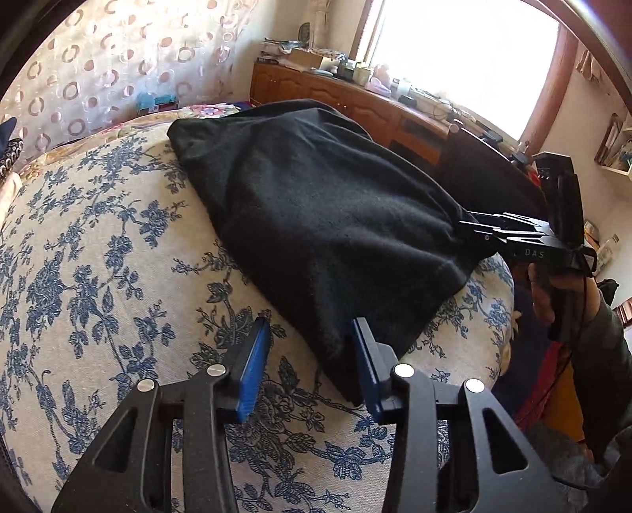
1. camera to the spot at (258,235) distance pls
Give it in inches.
The spot at (258,235) has a depth from the camera of 5.6 in.
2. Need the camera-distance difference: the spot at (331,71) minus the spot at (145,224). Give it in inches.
The spot at (331,71) sits deeper in the scene than the spot at (145,224), by 44.1 in.
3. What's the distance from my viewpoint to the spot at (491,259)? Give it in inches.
The spot at (491,259) lies at roughly 8.7 in from the camera.
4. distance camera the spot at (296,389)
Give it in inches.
Along the camera's viewing axis, the spot at (296,389) is 4.3 in out.
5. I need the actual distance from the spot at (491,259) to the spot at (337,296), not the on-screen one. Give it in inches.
Going straight from the spot at (491,259) to the spot at (337,296) covers 8.5 in.
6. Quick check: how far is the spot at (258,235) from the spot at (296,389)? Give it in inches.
In the real scene, the spot at (258,235) and the spot at (296,389) are separated by 3.5 in, point to point.
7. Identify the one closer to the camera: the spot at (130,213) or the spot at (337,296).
From the camera's viewpoint, the closer of the spot at (130,213) and the spot at (337,296) is the spot at (337,296).
